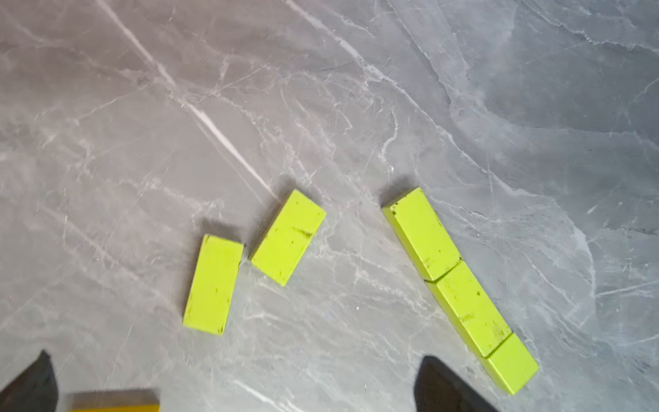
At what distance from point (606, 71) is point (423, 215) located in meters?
0.225

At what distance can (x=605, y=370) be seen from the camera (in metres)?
0.364

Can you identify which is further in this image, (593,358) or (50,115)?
(593,358)

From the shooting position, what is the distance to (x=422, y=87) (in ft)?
1.084

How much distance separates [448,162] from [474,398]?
259 millimetres

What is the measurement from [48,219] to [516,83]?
0.394 m

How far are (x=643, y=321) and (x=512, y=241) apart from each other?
4.77 inches

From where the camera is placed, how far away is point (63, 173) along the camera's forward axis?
231 mm

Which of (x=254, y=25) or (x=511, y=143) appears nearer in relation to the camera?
(x=254, y=25)

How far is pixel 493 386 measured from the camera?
0.332 metres

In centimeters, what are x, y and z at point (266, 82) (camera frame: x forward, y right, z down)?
(28.6, -5.2, -9.3)

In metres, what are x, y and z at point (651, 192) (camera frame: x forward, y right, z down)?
(0.392, 0.262, -0.015)

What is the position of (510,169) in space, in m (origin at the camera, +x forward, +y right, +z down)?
(0.351, 0.142, -0.031)

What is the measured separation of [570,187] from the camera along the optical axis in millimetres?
367

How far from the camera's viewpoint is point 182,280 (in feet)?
0.845

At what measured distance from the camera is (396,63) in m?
0.324

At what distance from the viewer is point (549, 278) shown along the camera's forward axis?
1.161 ft

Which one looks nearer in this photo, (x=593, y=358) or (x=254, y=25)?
(x=254, y=25)

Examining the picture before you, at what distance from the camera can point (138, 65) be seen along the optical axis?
252mm

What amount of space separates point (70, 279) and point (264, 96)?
7.57 inches

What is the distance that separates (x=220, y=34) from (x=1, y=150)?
18.4 cm
